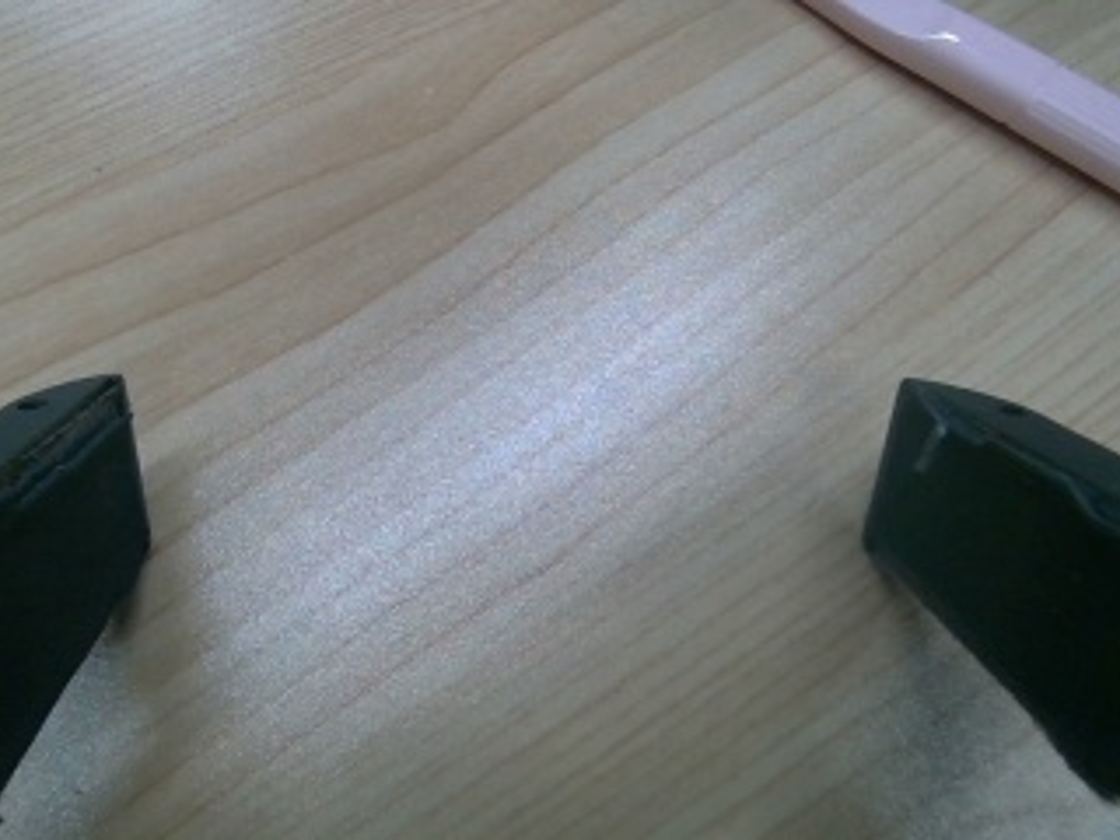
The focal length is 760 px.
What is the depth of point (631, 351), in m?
0.108
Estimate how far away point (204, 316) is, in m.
0.109
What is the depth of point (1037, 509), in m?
0.067
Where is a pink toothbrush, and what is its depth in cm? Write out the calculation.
Location: (1072, 117)
Opposite edges: (999, 122), (1039, 53)
Size in pixels = sqrt((1039 - 999)^2 + (122 - 53)^2) = 80 px
Real size ≈ 1.3 cm
Distance = focal length * real size / size in pixels = 760 * 1.3 / 80 = 12.3 cm
